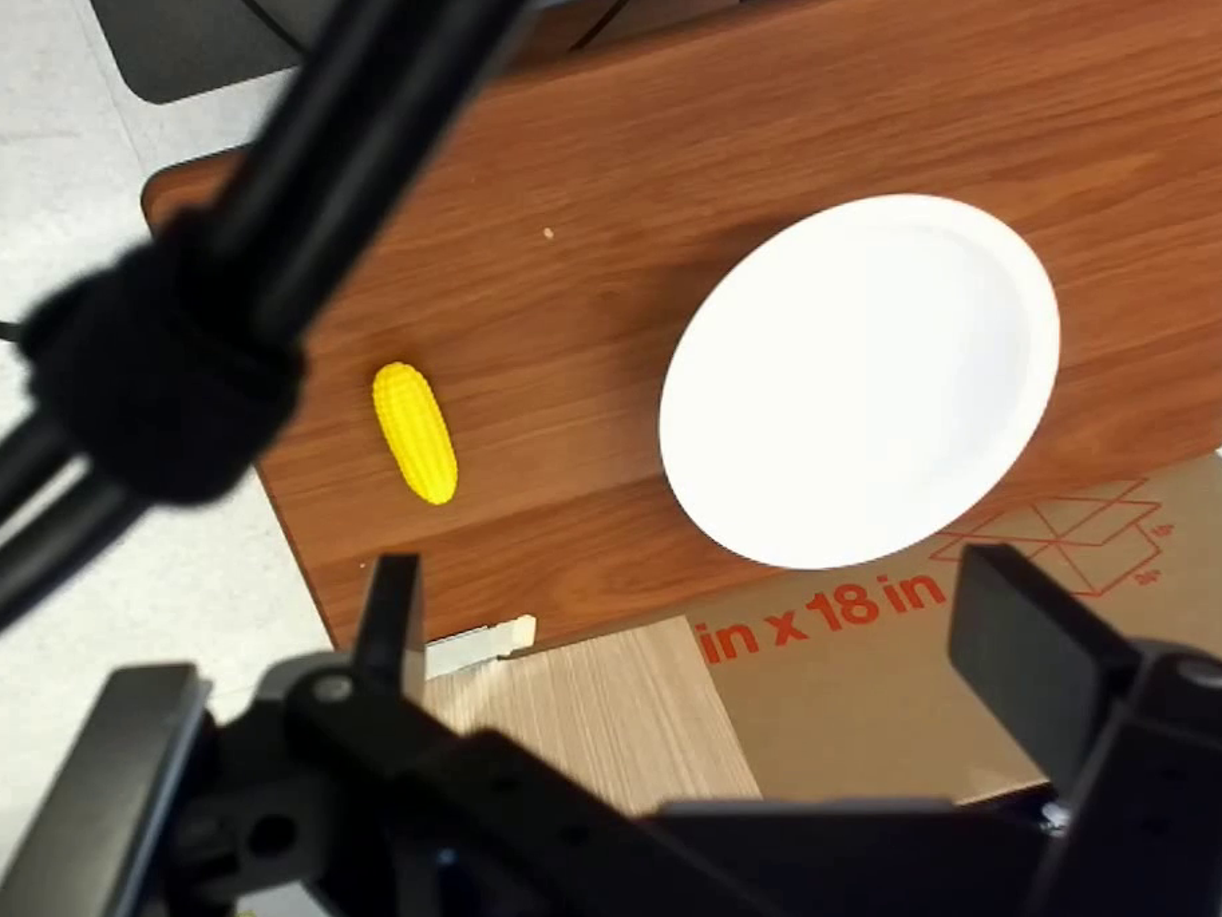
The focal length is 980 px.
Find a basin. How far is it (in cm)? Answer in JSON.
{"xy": [859, 392], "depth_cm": 57.6}
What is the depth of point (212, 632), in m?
1.564
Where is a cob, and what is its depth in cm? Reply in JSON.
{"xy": [418, 433], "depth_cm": 52.4}
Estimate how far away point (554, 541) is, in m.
0.621
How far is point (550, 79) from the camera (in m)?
0.479
